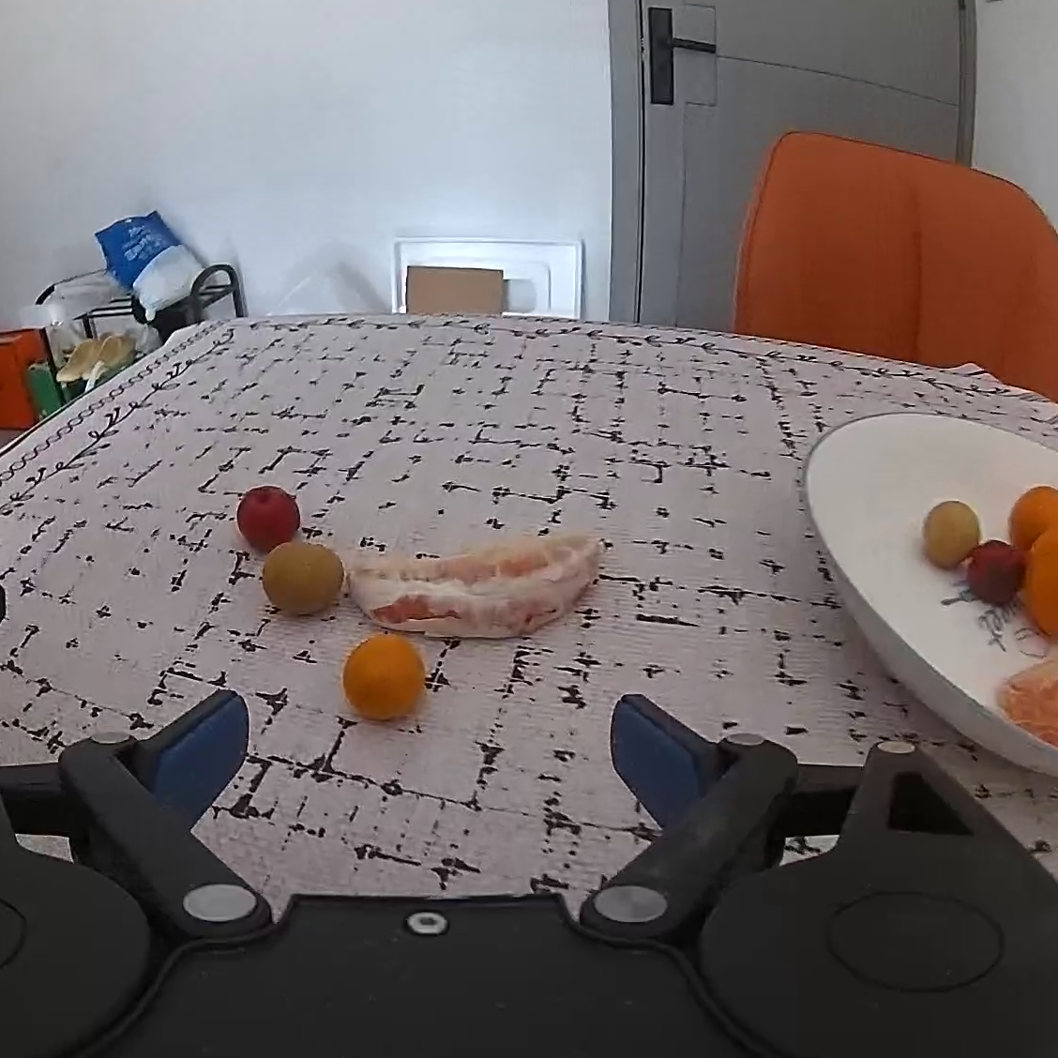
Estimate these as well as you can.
Width across the small orange, please. (in centimeters) Tell me briefly.

Looks like 2.4 centimetres.

At what distance from the camera does the small orange appear? (in centimeters) Tell me briefly.

Approximately 19.3 centimetres.

For the patterned desk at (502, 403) and the white bowl, which is farther from the camera? Tell me briefly.

Probably the patterned desk.

